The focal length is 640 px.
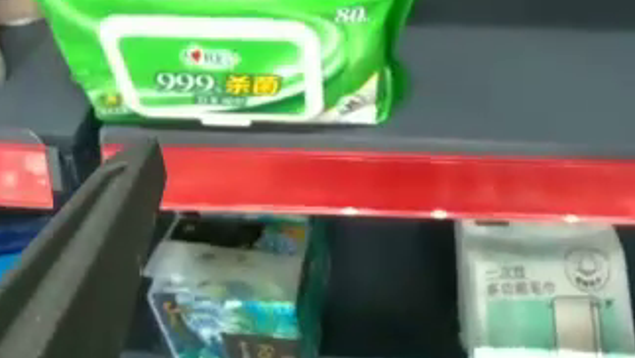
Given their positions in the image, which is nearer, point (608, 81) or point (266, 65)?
point (266, 65)

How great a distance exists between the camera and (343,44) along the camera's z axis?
1.117 ft

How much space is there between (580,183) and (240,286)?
32.4 cm

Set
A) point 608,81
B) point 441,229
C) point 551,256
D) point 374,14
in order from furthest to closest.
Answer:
point 441,229 > point 551,256 > point 608,81 > point 374,14

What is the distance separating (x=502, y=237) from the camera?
0.70 m

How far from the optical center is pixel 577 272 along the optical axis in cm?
67.4

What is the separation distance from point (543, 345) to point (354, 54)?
1.467 feet

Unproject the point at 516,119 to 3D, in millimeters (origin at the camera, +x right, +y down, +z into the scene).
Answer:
(123, -37, 391)

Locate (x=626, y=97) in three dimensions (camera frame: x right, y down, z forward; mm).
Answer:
(200, -53, 403)

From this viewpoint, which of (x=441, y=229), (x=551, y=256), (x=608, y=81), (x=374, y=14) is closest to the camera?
(x=374, y=14)

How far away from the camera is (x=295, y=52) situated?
13.42 inches

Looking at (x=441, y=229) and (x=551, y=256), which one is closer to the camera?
(x=551, y=256)

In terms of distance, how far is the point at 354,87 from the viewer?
0.37 m

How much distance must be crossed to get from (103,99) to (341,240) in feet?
1.51

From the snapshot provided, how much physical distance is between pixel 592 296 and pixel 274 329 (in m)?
0.34

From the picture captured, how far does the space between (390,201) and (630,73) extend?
19.0 centimetres

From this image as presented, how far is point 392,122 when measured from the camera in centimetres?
39.4

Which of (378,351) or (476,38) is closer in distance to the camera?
(476,38)

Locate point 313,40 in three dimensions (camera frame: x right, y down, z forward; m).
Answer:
(-0.002, -0.072, 0.337)

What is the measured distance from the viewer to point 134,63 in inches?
14.22

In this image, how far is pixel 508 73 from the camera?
427 mm

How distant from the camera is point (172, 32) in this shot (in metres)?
0.34

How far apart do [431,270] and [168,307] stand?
0.34 metres
